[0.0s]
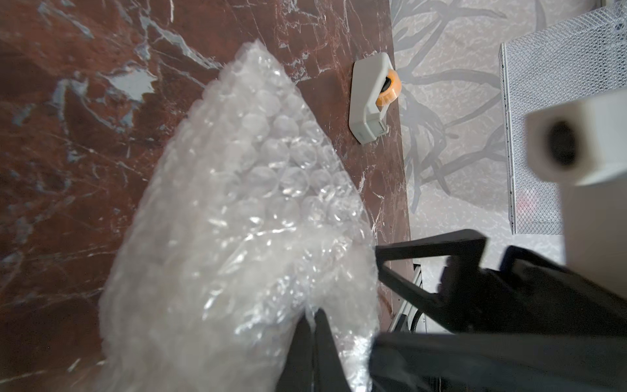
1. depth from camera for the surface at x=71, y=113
9.5 cm
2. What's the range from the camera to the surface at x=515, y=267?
13.2 cm
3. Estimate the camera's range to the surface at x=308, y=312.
8.6 cm
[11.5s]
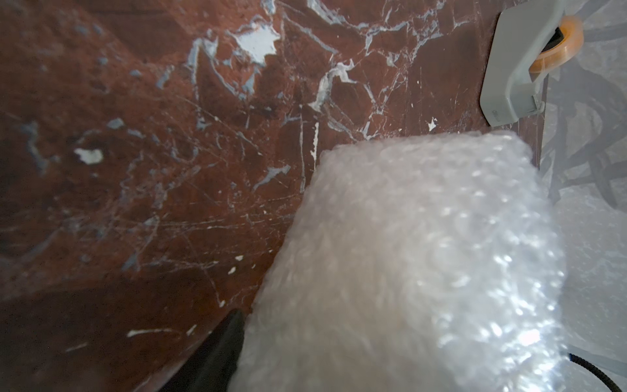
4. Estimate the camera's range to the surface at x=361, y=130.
14.2 cm
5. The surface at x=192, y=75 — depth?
8.7 cm
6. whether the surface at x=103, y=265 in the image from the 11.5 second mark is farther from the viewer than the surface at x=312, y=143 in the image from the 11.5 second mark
no
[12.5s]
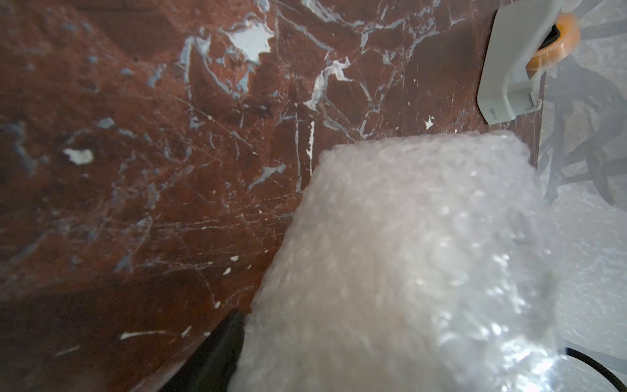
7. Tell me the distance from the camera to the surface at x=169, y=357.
9.1 cm
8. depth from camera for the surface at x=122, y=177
7.8 cm
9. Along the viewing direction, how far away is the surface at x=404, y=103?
16.7 cm
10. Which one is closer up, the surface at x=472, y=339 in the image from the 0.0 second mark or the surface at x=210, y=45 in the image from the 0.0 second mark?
the surface at x=472, y=339 in the image from the 0.0 second mark
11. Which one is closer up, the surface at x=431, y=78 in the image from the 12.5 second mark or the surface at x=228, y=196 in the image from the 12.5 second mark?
the surface at x=228, y=196 in the image from the 12.5 second mark
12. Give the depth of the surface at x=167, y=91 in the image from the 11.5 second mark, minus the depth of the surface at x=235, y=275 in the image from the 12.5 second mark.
-2.1 cm
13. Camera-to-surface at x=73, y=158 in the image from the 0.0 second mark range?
9.5 cm
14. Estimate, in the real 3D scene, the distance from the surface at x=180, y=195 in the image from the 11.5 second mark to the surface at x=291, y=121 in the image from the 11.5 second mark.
6.1 cm
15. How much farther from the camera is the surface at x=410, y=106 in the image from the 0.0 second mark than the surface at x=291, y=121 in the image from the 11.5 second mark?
50.1 cm
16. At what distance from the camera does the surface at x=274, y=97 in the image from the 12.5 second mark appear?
10.8 cm
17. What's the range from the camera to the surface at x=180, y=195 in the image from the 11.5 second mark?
8.8 cm
